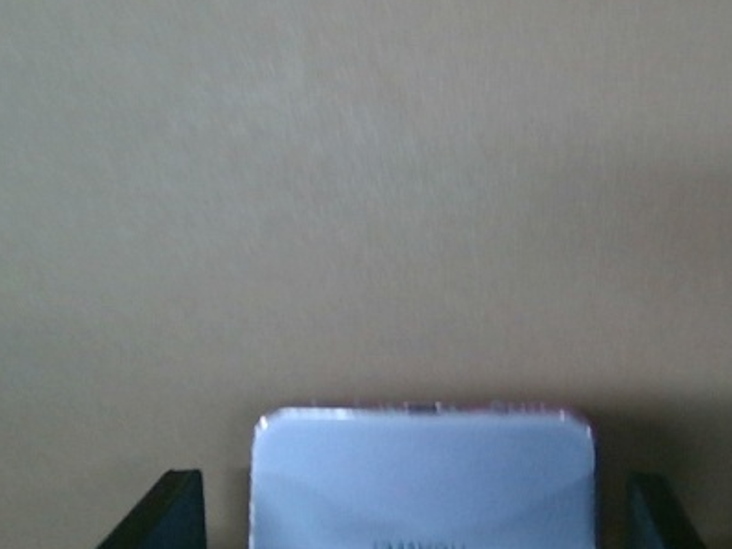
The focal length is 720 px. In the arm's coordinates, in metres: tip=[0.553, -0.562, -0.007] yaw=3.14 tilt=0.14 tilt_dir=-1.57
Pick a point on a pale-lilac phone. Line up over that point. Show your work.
Pale-lilac phone: at (419, 540)
Spot straight below the gripper: (416, 488)
Gap right in the picture: about 0.002 m
Gap up in the picture: about -0.006 m
Picture right, in the arm's axes = (cos(yaw), sin(yaw)) = (cos(3.14), sin(3.14)) = (-1.000, 0.002)
Picture up, in the arm's axes = (-sin(yaw), cos(yaw)) = (-0.002, -1.000)
Move = gap right * picture right + gap up * picture up = 0.002 * (-1.000, 0.002) + (-0.006) * (-0.002, -1.000) = (-0.002, 0.006) m
New position = tip + move = (0.553, -0.562) + (-0.002, 0.006) = (0.551, -0.556) m
Distance to move = sqrt((-0.002)^2 + 0.006^2) = 0.006 m
Already lined up (within 0.02 m)? 0.006 < 0.02, so yes
